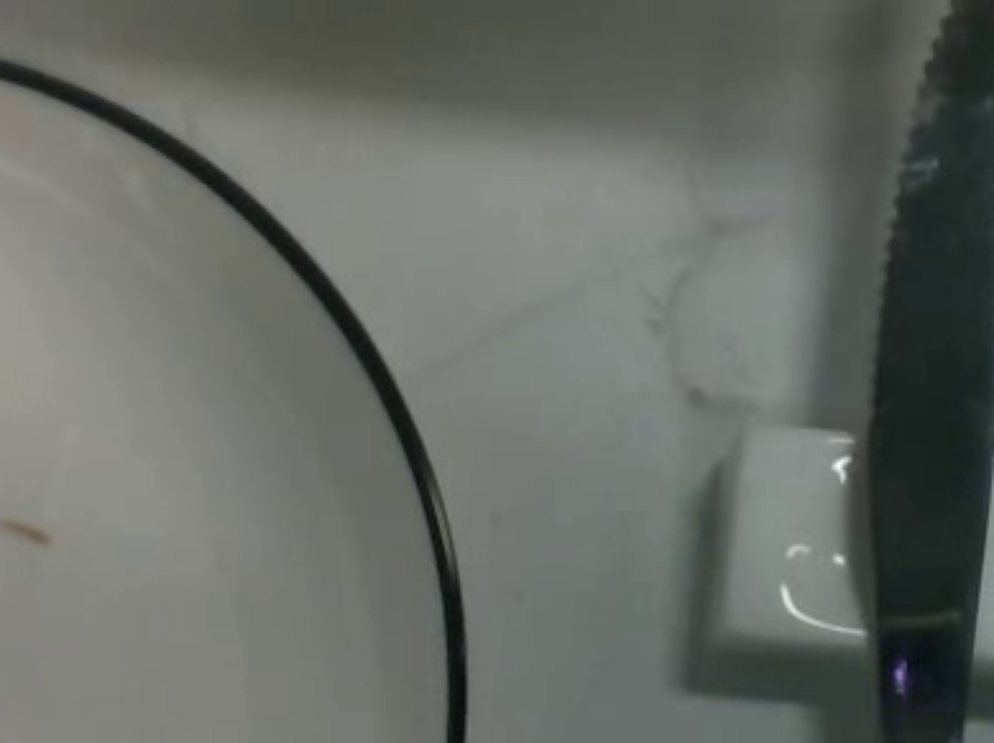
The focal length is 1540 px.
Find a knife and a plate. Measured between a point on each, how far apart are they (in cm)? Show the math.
Knife: at (931, 437), depth ≈ 20.7 cm
Plate: at (154, 629), depth ≈ 21.5 cm
Difference across the image ≈ 10.9 cm
Depth difference = 21.5 - 20.7 = 0.8 cm
Straight-line distance = sqrt(difference across the image^2 + depth difference^2) = sqrt(10.9^2 + 0.8^2) = 10.9 cm
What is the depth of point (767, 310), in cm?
22.9
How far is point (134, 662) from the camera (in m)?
0.21
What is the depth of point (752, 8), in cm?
23.9
